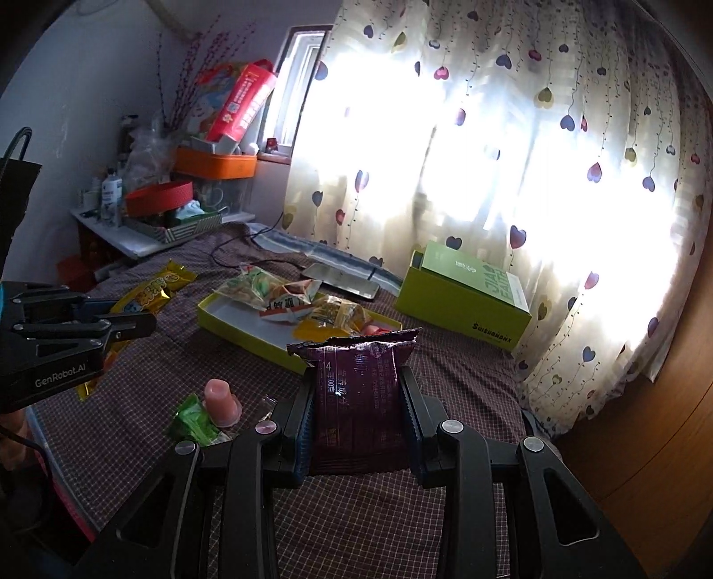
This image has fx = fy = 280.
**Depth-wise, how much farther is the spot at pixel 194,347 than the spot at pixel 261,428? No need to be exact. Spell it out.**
Twenty-four centimetres.

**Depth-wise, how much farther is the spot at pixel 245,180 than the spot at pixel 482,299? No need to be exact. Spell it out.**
Thirty-four centimetres.

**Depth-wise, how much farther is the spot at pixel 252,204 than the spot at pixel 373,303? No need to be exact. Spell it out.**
Thirty-six centimetres.

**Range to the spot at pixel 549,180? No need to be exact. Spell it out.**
Fifty-five centimetres.

